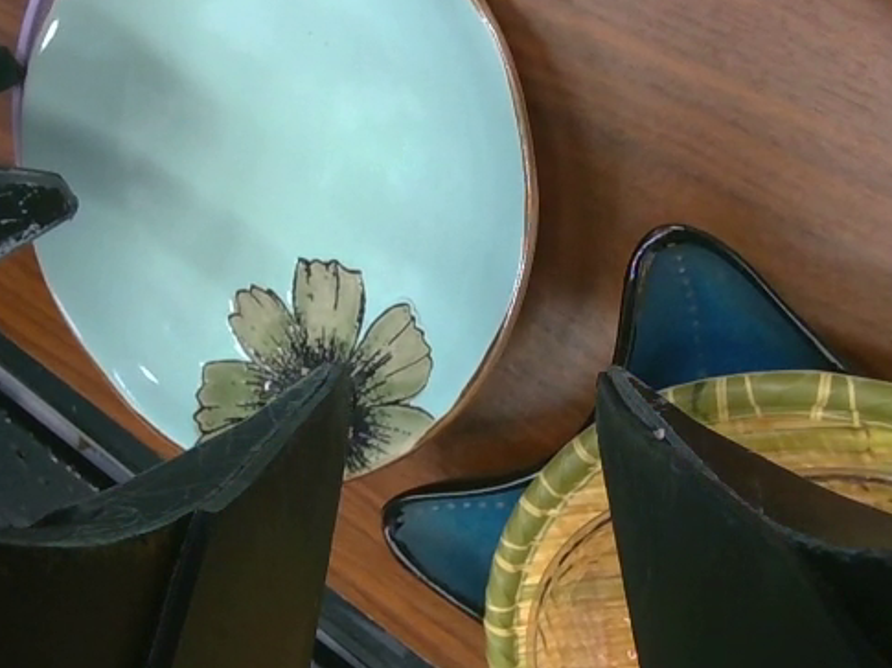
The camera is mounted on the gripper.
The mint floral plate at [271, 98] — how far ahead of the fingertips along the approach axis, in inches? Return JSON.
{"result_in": 4.8}
